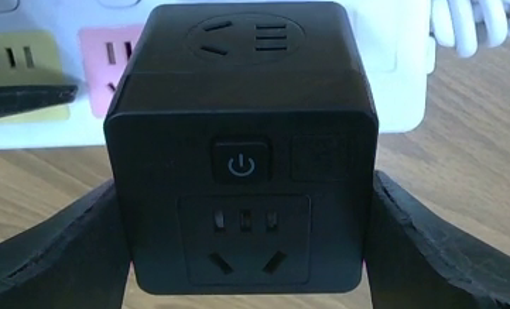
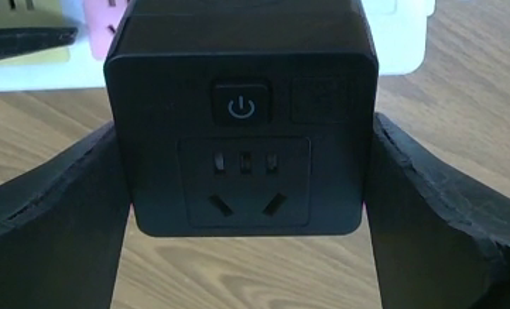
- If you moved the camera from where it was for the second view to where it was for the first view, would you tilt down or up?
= up
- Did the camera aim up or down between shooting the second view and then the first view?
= up
